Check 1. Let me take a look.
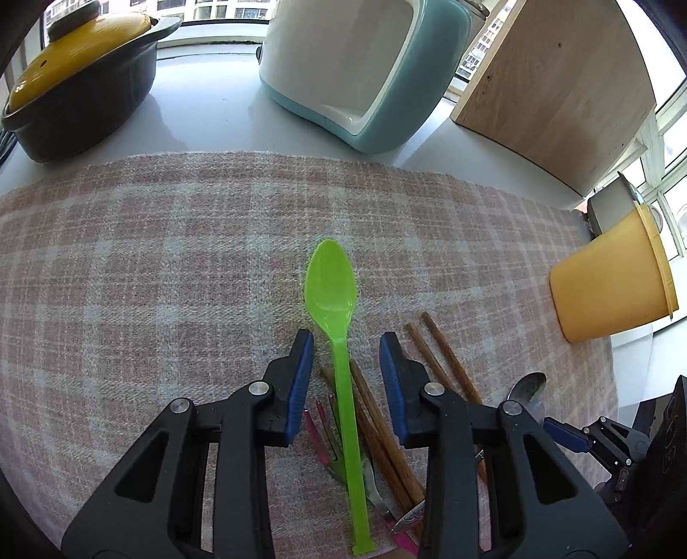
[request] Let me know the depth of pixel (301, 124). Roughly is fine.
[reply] Pixel (301, 124) sits about 19 cm away.
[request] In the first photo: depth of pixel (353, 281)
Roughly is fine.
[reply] Depth: 11 cm.
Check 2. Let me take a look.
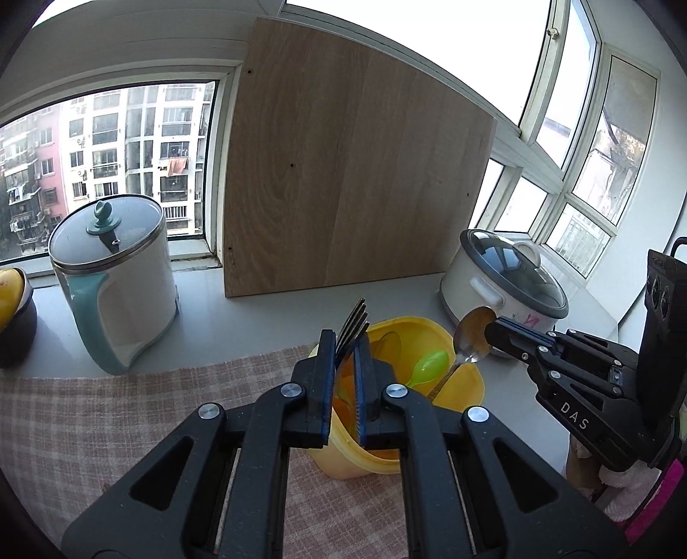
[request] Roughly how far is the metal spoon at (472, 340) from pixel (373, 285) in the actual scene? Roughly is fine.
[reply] It's about 34 cm.
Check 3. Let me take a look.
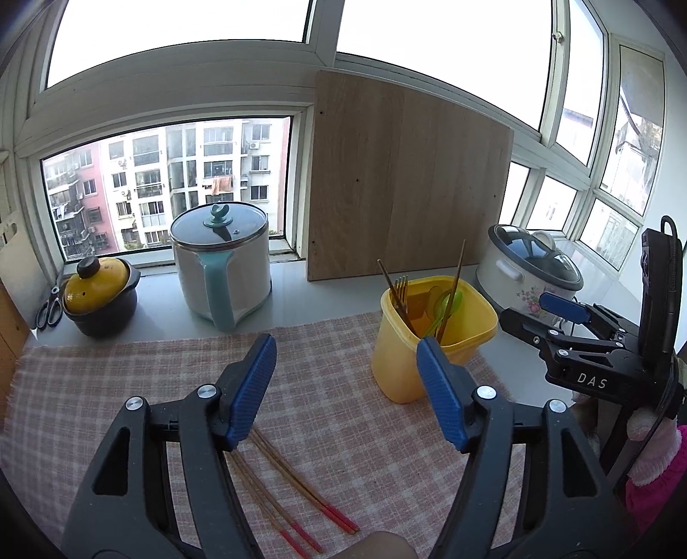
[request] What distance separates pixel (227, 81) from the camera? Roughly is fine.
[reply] That's 33 cm.
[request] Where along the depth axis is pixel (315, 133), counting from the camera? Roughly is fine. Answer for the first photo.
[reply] Its depth is about 19 cm.
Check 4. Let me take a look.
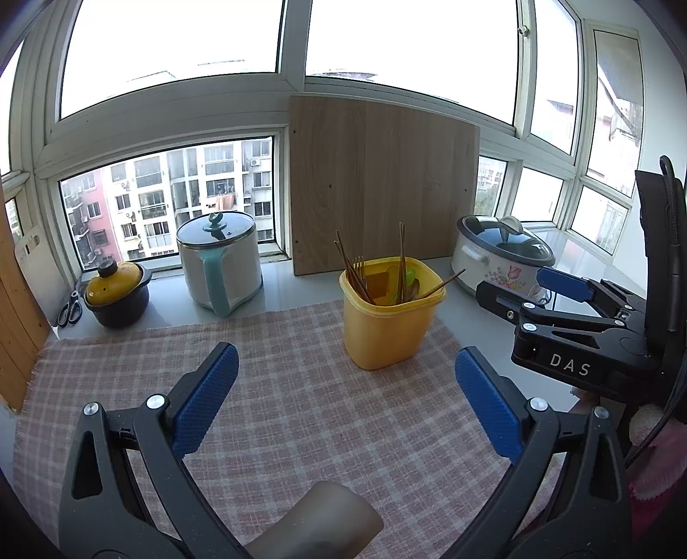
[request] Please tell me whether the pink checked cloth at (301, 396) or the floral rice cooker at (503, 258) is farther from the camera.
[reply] My answer is the floral rice cooker.
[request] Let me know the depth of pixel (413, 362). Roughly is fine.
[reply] 42 cm or so.
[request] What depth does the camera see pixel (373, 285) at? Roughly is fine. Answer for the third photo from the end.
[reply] 52 cm, roughly.
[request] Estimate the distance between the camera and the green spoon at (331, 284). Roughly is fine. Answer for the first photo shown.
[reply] Close to 11 cm.
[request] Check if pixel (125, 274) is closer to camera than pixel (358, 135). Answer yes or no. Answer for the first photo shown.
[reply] yes
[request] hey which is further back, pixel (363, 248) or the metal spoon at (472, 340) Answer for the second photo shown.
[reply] Pixel (363, 248), by depth.
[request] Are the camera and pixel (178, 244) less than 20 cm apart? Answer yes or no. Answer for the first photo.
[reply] yes
